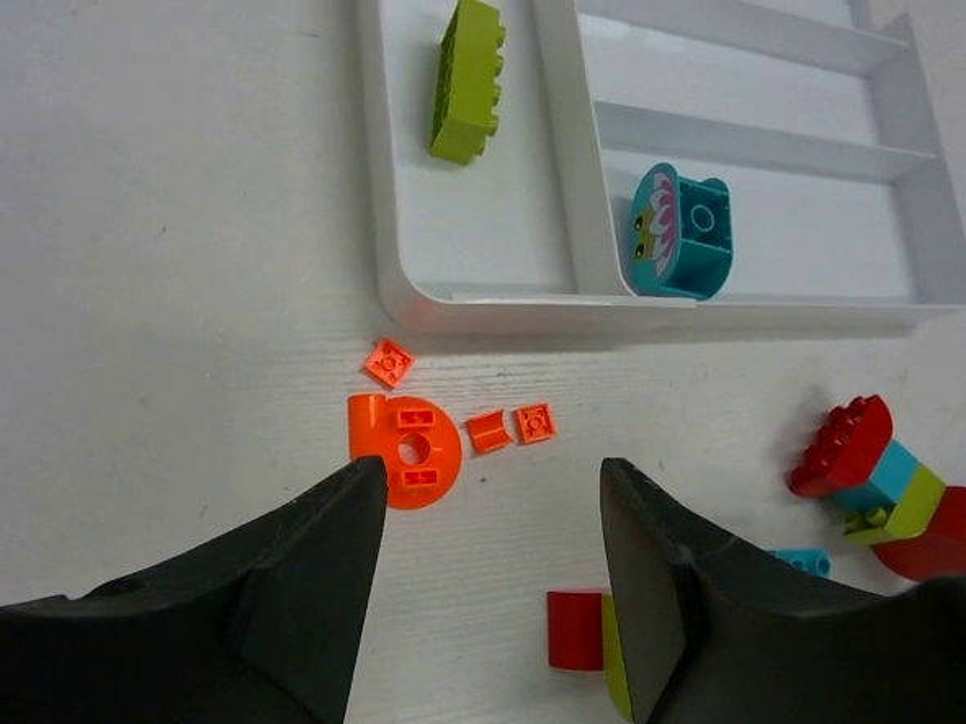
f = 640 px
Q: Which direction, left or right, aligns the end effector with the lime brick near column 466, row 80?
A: left
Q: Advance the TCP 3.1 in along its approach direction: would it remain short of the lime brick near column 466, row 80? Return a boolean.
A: True
